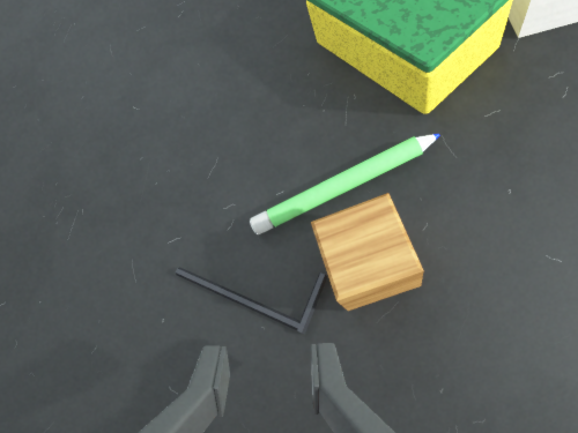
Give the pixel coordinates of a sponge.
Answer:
(408, 15)

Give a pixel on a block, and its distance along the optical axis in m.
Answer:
[367, 253], 0.147 m

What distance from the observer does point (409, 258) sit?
0.142m

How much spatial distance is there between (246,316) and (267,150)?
0.299ft

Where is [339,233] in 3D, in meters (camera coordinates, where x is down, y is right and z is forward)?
(0.007, 0.020, 0.153)

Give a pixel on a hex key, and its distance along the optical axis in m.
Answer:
(259, 306), 0.183 m

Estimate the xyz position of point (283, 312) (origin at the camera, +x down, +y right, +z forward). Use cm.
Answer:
(4.5, -0.2, 18.3)

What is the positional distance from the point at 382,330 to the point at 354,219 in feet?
0.173

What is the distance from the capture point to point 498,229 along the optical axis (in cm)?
16.9

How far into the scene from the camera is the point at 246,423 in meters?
0.171

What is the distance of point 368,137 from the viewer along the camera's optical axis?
0.202m

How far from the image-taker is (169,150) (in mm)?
237

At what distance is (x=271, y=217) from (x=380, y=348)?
78 mm

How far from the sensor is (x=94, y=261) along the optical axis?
22.4cm

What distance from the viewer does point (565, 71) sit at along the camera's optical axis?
18.4cm

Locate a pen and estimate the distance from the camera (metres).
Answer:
(341, 183), 0.187 metres

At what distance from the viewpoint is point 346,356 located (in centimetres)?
16.9
